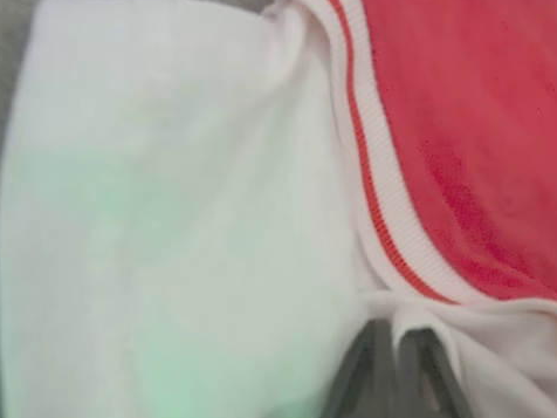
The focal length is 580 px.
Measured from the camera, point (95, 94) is 3.5 inches away.
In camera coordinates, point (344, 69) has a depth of 4.4 inches.
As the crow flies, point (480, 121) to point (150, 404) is 3.7 inches.
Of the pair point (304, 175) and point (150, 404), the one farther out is point (304, 175).
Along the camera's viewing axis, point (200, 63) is 3.8 inches out.
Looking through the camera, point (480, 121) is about 5.2 inches away.
